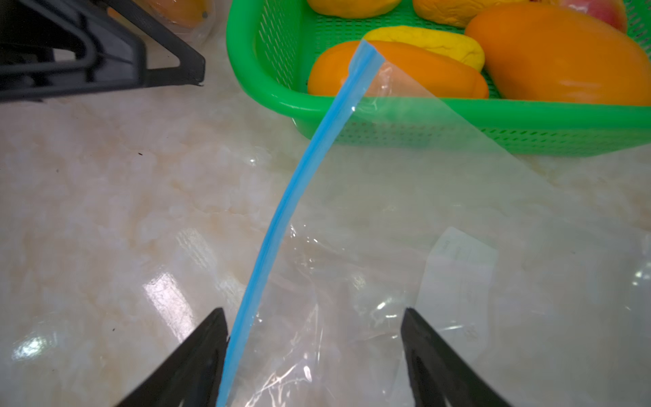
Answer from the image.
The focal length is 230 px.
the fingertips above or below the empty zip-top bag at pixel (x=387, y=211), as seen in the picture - below
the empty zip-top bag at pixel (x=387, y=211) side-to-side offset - 6 cm right
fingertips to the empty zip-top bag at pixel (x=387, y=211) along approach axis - 12 cm
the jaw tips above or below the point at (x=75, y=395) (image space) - above
